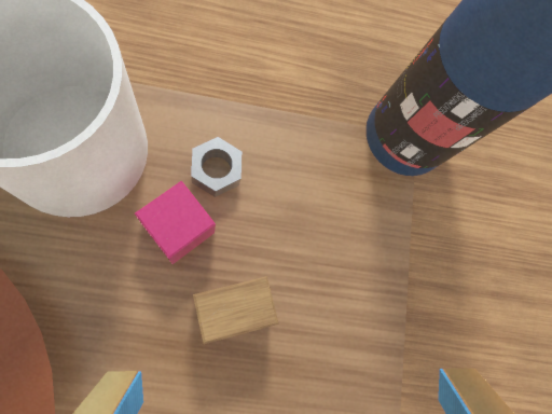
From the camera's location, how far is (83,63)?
225 mm

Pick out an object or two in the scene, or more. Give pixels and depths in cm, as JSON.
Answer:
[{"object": "bottle", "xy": [464, 84], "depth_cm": 18.1}, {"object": "nut", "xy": [223, 153], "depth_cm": 24.8}, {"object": "mug", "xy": [60, 105], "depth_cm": 24.6}, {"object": "block", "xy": [235, 309], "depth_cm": 20.8}]

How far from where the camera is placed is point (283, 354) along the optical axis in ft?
0.780

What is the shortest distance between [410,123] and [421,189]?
0.062 metres

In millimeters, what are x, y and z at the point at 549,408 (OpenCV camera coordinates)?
(151, 111, 255)

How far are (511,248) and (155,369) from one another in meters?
0.211

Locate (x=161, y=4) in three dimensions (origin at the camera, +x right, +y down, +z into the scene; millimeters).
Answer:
(-68, -120, 275)

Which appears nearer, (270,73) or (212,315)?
(212,315)

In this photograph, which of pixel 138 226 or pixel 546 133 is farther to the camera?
pixel 546 133

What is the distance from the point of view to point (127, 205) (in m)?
0.243

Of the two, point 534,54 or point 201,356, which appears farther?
point 201,356

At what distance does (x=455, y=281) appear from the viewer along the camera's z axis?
264mm

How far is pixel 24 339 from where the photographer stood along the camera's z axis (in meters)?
0.202

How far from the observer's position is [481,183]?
28.0 cm

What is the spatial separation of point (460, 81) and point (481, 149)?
119 mm

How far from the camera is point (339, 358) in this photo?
0.241 meters

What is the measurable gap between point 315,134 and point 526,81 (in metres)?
0.122

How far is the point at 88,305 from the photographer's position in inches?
9.02
